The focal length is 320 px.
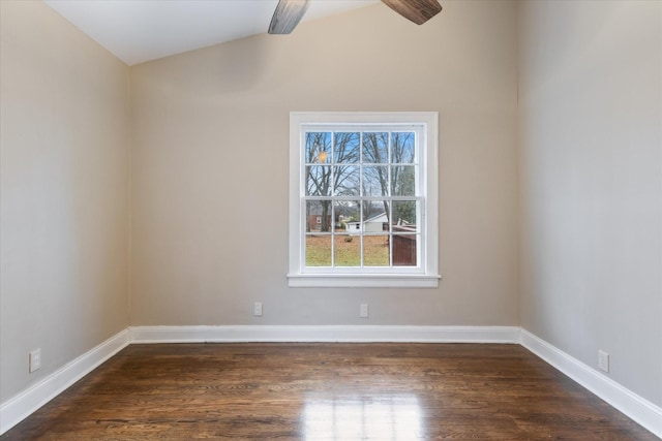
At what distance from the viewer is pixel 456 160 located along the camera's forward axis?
285cm

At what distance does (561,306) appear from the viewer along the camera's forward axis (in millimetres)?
2371

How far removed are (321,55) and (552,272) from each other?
8.56 feet

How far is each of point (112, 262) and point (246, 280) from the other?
3.54 ft

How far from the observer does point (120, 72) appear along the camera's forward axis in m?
2.70

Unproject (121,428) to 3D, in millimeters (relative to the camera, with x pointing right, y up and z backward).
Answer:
(-1122, -1113, -1712)

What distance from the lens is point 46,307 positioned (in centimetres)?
198

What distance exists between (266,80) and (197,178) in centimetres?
107

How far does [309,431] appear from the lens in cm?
168

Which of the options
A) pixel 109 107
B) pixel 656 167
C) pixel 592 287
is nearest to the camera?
pixel 656 167

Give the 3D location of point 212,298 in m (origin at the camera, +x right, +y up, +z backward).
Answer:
(-1.06, -0.70, -2.85)

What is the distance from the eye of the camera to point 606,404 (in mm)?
1927

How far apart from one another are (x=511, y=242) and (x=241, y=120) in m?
2.63

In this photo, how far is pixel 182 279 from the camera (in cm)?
285

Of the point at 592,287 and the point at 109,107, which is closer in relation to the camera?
the point at 592,287

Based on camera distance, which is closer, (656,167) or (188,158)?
(656,167)

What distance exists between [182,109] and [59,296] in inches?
67.3

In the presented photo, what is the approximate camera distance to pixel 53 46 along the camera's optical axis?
6.66ft

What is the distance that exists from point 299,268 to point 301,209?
0.54m

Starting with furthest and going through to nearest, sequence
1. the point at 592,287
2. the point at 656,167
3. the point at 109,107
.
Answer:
the point at 109,107 → the point at 592,287 → the point at 656,167

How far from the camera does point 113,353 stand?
260 centimetres

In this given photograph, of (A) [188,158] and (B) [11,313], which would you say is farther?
(A) [188,158]

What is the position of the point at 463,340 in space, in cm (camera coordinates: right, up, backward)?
(118, -107, -284)
